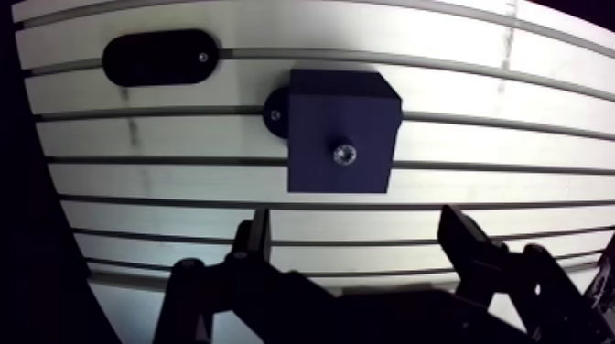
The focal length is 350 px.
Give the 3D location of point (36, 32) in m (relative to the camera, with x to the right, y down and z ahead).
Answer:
(-0.246, -0.137, 0.247)

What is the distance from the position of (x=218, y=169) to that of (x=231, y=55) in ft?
0.355

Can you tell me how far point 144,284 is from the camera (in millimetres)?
407

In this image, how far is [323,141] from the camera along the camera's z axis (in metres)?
0.234

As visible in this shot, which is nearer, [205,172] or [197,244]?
[205,172]

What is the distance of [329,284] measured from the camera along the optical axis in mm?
411

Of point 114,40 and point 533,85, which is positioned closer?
point 114,40

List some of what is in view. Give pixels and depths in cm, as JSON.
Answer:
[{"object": "block", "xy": [316, 128], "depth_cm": 22.9}]

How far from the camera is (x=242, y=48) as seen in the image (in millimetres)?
274

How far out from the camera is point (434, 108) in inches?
11.53

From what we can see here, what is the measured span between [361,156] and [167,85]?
168 millimetres

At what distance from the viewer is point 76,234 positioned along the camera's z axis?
37.6 cm

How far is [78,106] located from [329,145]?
0.797 ft

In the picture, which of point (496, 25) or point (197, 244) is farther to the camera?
point (197, 244)

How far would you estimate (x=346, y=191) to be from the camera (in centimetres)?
25.5

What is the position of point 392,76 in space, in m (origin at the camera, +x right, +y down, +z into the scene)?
(0.082, -0.083, 0.279)

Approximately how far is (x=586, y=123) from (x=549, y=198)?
0.106m

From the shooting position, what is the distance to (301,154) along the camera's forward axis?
0.238 meters
